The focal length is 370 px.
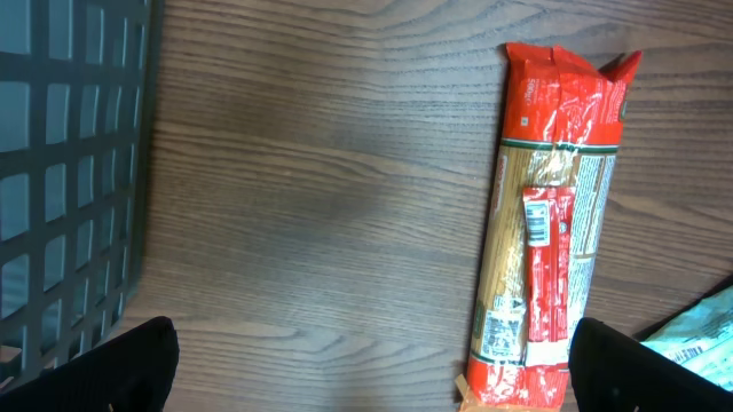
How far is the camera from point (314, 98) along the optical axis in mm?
275

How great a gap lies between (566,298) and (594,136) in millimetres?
120

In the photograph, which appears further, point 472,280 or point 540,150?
point 472,280

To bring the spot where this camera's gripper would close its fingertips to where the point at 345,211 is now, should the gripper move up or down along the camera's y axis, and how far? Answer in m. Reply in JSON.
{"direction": "up", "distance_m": 0.030}

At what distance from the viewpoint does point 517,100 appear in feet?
0.844

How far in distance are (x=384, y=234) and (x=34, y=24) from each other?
0.235 metres

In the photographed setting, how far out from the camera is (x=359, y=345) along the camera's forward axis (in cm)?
33.4

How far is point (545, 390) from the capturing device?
0.310 metres

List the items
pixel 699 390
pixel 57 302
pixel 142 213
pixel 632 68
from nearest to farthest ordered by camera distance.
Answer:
pixel 699 390
pixel 57 302
pixel 632 68
pixel 142 213

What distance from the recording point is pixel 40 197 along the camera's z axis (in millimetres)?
170

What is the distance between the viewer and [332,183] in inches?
11.54

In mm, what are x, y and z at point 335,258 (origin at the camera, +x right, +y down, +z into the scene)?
(-28, 42, 311)

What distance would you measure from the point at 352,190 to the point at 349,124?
5.1 centimetres

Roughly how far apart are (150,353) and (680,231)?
38.0 centimetres

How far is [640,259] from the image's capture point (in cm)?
31.2

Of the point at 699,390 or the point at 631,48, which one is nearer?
the point at 699,390

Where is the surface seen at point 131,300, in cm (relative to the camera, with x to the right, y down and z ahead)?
(-20.7, 8.1, 32.1)

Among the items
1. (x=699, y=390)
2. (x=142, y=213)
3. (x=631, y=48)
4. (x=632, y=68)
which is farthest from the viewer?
(x=142, y=213)

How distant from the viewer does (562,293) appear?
0.908 ft

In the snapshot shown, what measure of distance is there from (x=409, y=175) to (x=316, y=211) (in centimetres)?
7.9

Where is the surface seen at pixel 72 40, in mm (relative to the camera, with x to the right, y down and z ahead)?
(-139, -78, 173)

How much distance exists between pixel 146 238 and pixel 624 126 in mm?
391

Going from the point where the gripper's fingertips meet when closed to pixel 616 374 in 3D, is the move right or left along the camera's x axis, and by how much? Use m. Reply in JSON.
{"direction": "right", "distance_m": 0.049}

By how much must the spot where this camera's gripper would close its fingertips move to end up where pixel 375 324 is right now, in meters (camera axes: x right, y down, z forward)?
(0.006, 0.070, 0.233)

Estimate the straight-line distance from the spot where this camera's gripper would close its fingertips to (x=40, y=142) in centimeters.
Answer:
17.4

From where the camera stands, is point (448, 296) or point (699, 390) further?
point (448, 296)

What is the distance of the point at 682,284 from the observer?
1.046ft
